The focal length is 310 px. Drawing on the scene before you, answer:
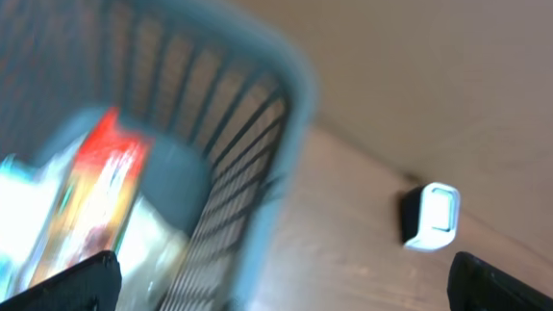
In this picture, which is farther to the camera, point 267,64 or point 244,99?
point 244,99

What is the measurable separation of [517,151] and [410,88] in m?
0.25

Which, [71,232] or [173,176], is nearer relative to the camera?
[71,232]

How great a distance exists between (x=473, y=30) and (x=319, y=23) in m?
0.23

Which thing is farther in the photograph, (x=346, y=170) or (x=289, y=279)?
(x=346, y=170)

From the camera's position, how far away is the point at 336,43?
53.8cm

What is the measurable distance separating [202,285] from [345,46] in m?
0.44

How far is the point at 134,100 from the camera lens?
1.458ft

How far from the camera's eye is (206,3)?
1.033 feet

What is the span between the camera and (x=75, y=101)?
0.43m

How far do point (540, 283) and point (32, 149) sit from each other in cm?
110.0

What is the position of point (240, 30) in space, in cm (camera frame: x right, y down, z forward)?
(-3.7, -12.9, 32.2)

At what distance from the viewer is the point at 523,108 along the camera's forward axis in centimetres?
50.8

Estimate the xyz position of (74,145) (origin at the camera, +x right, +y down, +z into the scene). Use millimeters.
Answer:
(-284, -13, 439)

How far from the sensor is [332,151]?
2.223 feet

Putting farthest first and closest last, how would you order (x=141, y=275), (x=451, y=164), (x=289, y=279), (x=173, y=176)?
(x=451, y=164), (x=289, y=279), (x=173, y=176), (x=141, y=275)

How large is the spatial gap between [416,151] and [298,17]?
1.234 feet

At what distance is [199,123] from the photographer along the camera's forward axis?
448 mm

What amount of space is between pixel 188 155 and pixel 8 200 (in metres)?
0.23

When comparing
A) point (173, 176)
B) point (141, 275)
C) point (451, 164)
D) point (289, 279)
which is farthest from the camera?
point (451, 164)

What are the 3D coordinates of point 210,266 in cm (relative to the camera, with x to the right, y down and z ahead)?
(-6.1, 10.2, 28.6)

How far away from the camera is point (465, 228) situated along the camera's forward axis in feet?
2.46

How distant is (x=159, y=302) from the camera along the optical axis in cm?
39.5
